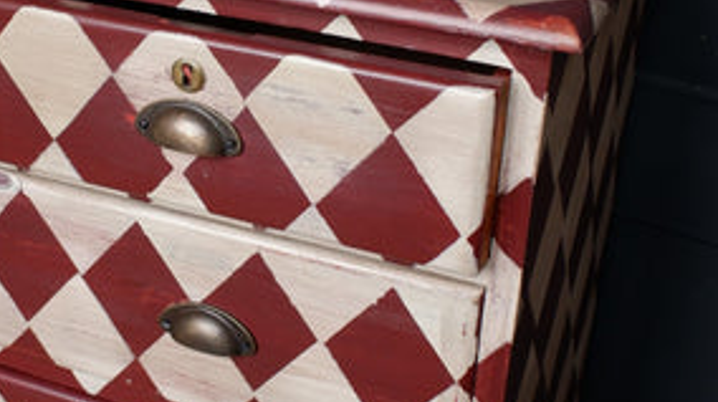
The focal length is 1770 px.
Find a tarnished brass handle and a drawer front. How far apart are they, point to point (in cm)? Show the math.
Tarnished brass handle: pixel (188, 127), depth ≈ 133.0 cm
Drawer front: pixel (271, 107), depth ≈ 129.5 cm
Offset in the image plane ≈ 6.3 cm
Depth offset = 133.0 − 129.5 = 3.5 cm
Distance = √(offset in the image plane² + depth offset²) = √(6.3² + 3.5²) = 7.2 cm
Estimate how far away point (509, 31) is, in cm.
120.5
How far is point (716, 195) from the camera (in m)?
1.639
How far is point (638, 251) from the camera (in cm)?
170.7
